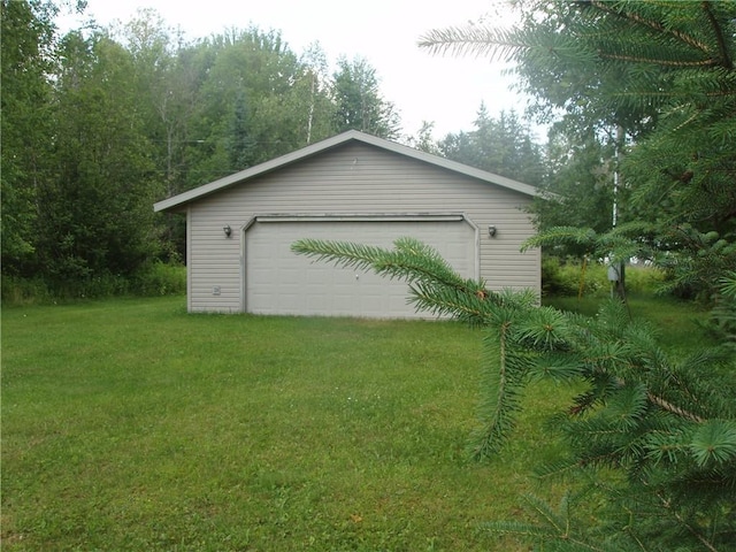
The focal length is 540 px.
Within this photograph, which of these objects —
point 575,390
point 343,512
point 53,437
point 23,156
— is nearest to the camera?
point 343,512

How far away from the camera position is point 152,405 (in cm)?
515

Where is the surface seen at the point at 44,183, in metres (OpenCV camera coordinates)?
(-10.15, -2.90, 16.81)

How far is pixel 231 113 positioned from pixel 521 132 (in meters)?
17.1

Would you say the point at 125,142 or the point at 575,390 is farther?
the point at 125,142

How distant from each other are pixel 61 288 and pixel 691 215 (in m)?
17.5

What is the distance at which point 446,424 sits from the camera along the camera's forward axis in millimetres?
4559

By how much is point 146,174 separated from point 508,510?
22692mm

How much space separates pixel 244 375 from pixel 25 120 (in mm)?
10512

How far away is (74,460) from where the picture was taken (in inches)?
151

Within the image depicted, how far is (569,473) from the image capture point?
3.60 feet

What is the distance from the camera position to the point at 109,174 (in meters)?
18.1

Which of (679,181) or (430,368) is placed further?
(430,368)

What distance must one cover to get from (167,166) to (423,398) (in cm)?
2615

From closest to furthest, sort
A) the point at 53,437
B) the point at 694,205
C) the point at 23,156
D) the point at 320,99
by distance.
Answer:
the point at 694,205
the point at 53,437
the point at 23,156
the point at 320,99

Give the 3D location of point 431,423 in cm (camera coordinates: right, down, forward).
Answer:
(55, 126, 459)

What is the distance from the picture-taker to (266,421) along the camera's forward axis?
463cm

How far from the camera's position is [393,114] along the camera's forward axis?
25.4 meters

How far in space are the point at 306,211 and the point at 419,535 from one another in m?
9.48

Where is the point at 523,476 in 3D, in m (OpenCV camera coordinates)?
(1.03, 1.33, 3.54)

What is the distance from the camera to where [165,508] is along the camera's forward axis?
314cm

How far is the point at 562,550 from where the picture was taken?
1.06 meters

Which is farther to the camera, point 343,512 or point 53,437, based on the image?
point 53,437
